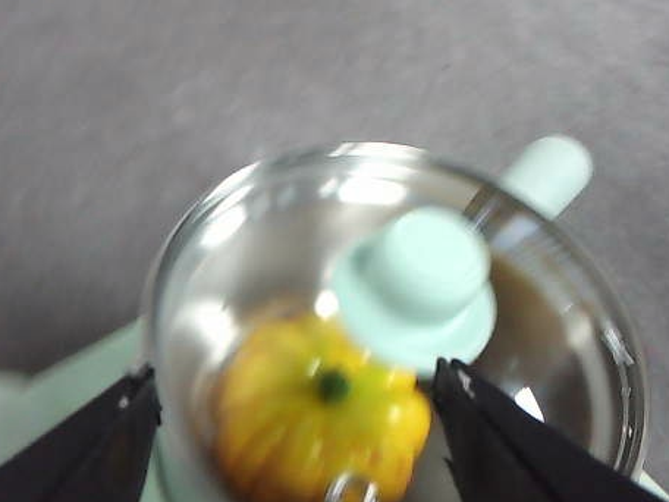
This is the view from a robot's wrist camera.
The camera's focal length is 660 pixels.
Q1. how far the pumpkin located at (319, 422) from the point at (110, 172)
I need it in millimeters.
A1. 265 millimetres

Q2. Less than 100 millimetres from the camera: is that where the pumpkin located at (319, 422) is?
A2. no

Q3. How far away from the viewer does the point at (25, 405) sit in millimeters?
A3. 239 millimetres

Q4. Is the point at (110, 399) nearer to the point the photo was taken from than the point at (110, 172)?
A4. yes

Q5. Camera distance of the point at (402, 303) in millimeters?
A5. 187 millimetres

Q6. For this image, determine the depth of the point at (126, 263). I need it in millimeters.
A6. 383 millimetres

